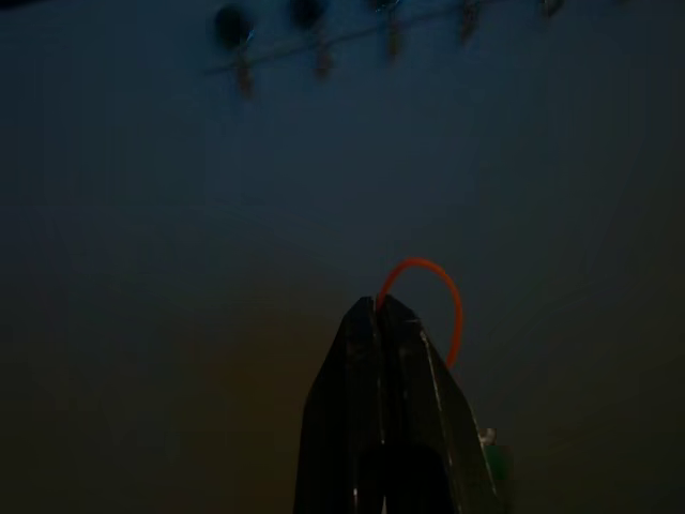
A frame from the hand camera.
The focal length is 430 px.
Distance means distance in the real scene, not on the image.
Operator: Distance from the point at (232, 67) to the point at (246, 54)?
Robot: 1.1 cm.
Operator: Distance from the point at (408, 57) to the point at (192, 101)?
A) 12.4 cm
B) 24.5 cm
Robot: A) 12.4 cm
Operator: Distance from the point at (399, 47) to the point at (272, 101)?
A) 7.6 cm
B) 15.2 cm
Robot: A) 7.6 cm
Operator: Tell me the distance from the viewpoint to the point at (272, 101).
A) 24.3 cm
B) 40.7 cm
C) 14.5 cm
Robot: A) 24.3 cm
